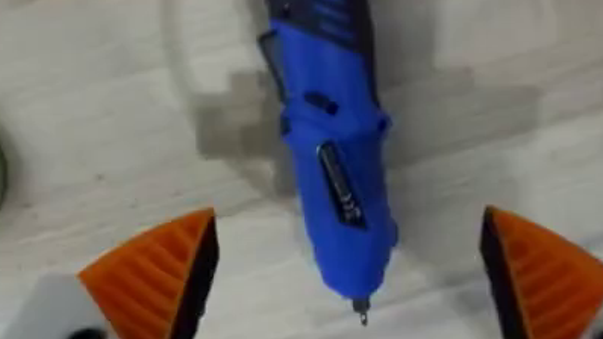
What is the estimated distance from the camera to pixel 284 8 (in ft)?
0.84

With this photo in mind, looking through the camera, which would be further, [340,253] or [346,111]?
[340,253]

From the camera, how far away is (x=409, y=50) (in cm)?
29.8

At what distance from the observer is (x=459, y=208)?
1.079 ft

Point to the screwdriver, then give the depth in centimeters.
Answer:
(329, 130), 26.9 centimeters

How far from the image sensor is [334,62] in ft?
0.86

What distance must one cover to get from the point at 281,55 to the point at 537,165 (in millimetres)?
166

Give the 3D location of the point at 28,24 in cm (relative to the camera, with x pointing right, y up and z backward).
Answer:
(-13.6, 7.2, -29.0)

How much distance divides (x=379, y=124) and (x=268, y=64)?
6.2 centimetres

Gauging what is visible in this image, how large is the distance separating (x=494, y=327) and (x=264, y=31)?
24.0 cm

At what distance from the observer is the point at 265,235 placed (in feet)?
1.09

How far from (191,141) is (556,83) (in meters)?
0.21

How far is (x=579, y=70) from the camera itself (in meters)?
0.30

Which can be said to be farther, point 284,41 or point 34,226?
point 34,226

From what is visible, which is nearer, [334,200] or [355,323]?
[334,200]

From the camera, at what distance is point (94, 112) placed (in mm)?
306

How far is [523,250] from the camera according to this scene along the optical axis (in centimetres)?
17.6

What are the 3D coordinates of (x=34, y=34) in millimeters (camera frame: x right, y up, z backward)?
(-134, 68, -292)
